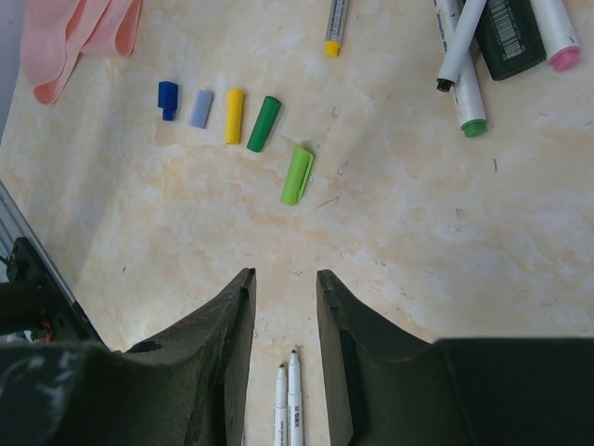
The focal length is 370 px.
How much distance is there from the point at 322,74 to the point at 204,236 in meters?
0.16

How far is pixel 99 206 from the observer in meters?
0.40

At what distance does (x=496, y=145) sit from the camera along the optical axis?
19.6 cm

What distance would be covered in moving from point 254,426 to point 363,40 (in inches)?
11.72

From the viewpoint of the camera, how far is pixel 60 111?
44.5cm

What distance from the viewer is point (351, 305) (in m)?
0.10

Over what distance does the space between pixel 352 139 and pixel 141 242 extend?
0.24 m

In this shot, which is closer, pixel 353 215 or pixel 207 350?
pixel 207 350

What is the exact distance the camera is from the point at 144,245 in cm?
36.1

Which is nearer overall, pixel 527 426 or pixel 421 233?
pixel 527 426

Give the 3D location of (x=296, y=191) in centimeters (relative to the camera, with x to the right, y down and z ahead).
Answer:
(0.0, -2.4, 25.7)

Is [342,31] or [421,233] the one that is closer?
[421,233]

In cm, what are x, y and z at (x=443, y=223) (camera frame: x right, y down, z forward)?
(8.5, -0.2, 21.2)

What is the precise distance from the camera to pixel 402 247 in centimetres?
22.5

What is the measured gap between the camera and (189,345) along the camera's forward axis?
7.5 cm

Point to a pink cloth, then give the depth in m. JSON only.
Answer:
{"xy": [79, 37], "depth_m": 0.408}

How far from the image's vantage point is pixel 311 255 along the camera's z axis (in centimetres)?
25.9

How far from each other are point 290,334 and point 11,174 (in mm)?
510
